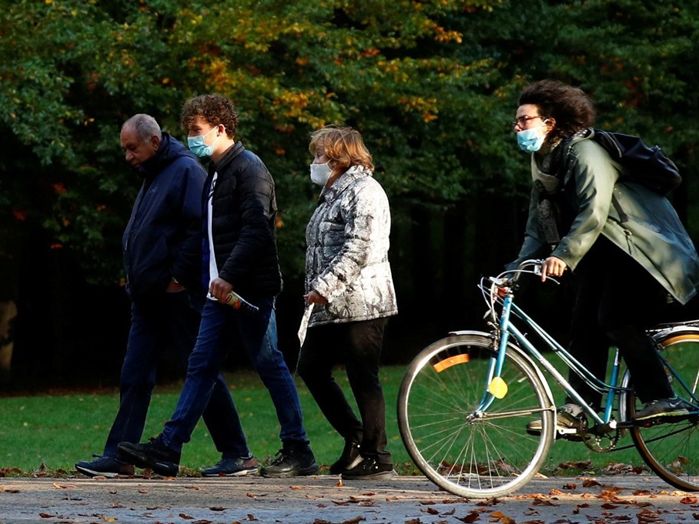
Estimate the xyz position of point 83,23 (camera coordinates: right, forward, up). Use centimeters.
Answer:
(-320, 3276, 287)

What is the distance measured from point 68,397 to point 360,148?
75.7 ft

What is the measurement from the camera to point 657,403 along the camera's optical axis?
40.8ft

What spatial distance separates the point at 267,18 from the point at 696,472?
20951 mm

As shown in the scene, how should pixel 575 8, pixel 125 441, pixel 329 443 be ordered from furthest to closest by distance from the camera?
pixel 575 8 > pixel 329 443 > pixel 125 441

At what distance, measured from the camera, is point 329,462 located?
20860 millimetres

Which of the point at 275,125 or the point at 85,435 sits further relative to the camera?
the point at 275,125

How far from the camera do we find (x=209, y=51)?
34946 millimetres

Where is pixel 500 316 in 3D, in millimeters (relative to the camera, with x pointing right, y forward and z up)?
(689, 12458, -250)

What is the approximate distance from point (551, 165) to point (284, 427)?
2.73m

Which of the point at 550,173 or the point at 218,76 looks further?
the point at 218,76

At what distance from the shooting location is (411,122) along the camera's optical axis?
139 ft

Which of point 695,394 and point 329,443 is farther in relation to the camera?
point 329,443

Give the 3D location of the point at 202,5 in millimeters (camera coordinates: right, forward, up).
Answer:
(-1848, 34134, 3224)

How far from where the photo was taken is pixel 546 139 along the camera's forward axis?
41.7 feet

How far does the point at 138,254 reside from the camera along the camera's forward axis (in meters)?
14.7

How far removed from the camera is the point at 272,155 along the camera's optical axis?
37.5 meters

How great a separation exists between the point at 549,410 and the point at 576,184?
103cm

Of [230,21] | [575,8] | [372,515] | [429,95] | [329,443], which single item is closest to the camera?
[372,515]

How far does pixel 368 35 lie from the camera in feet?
128

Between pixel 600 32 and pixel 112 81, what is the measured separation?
16.6 m

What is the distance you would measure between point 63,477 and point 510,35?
33.8m

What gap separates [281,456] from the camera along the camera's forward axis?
1467cm
